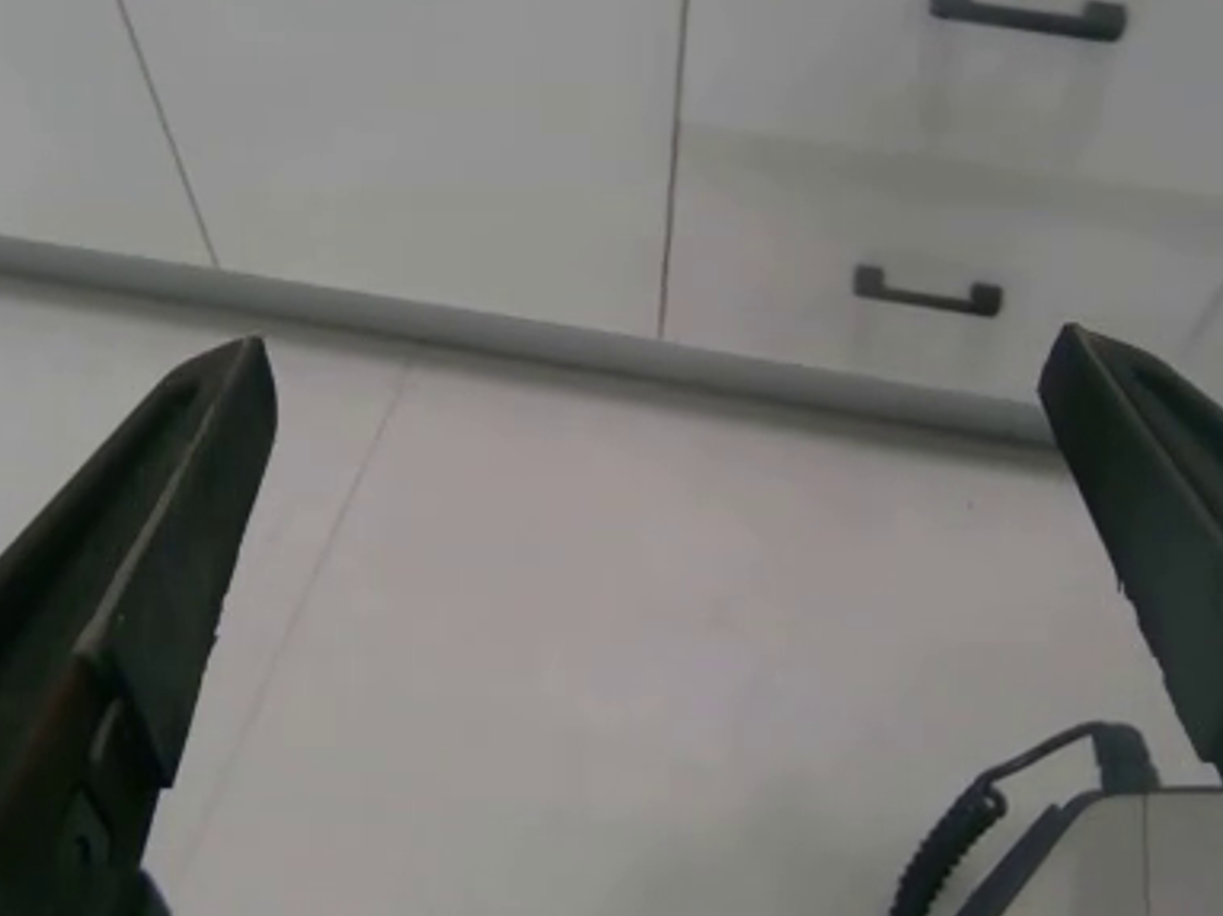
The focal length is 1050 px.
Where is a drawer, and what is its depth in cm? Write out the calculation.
Pixel: (1112, 260)
Endpoints: (672, 238), (1206, 309)
Apparent span = sqrt((1206 - 672)^2 + (309 - 238)^2) = 539 px
Real span: about 36.2 cm
Distance from the camera = focal length * real span / apparent span = 1050 * 36.2 / 539 = 70.5 cm
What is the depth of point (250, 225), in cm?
82.8
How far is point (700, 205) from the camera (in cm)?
71.0
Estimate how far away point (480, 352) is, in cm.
93.3
